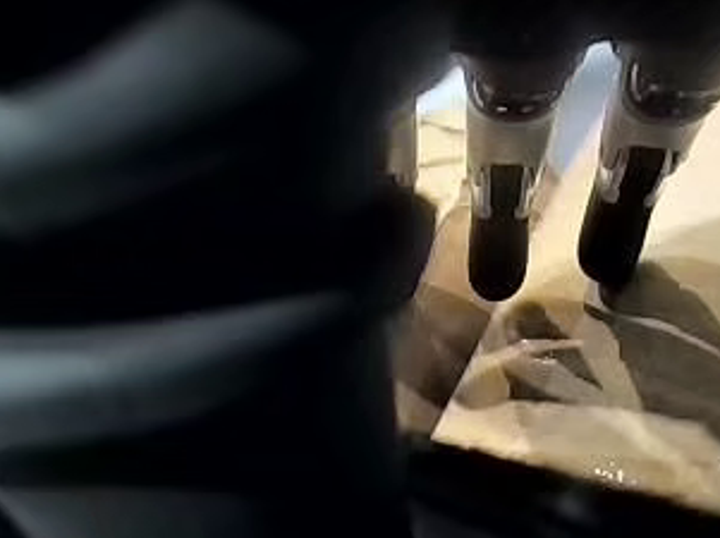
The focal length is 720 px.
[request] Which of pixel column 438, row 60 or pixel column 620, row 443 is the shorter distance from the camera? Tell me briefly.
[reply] Pretty sure it's pixel column 438, row 60.
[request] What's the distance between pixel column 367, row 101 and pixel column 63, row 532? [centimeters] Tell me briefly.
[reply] Approximately 4.6 cm.
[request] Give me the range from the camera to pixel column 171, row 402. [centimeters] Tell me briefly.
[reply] Close to 5.7 cm.
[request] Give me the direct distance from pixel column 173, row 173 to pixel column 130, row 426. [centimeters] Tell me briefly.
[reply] It comes to 2.1 cm.
